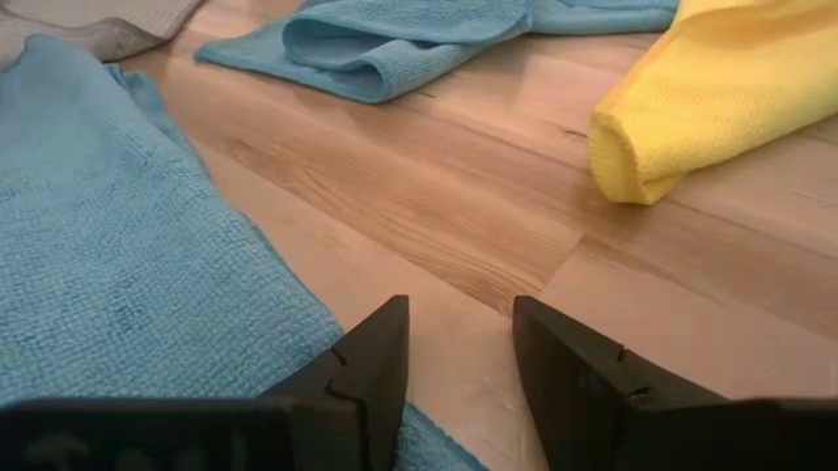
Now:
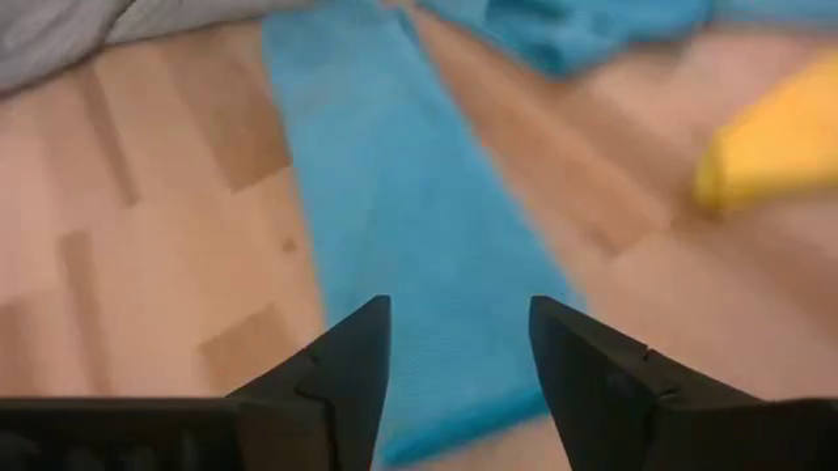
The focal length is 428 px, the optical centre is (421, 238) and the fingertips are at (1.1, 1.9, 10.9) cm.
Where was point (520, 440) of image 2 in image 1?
out of view
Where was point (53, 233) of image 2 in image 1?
out of view
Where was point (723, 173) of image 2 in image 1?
[630, 148]
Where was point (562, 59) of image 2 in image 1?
[385, 77]
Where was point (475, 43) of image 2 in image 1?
[278, 86]
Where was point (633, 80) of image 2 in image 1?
[476, 96]
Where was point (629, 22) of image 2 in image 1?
[454, 35]
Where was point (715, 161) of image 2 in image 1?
[614, 132]
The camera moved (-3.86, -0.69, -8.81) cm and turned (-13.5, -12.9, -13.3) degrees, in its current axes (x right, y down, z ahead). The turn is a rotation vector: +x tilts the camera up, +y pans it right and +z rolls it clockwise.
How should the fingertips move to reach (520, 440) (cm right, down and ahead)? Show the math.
Same point in image 1: out of view, so can't triangulate
Depth by eye ≈ 15.8 cm
Right of the camera = (x - centre x) * depth / focal length = (520 - 421) * 15.8 / 428 = 3.7 cm
Down from the camera = (y - centre y) * depth / focal length = (440 - 238) * 15.8 / 428 = 7.5 cm
Offset = (right, down, depth) - fingertips = (3.7, 7.5, 15.8) - (1.1, 1.9, 10.9) = (2.6, 5.6, 4.9) cm
Is that point where the fingertips would close? no
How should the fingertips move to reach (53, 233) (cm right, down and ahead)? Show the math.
Same point in image 1: out of view, so can't triangulate
Depth by eye ≈ 22.8 cm
Right of the camera ≈ -19.9 cm
Down from the camera ≈ -0.2 cm
Offset = (right, down, depth) - fingertips = (-19.9, -0.2, 22.8) - (1.1, 1.9, 10.9) = (-21.0, -2.1, 11.9) cm
Is that point where the fingertips would close? no
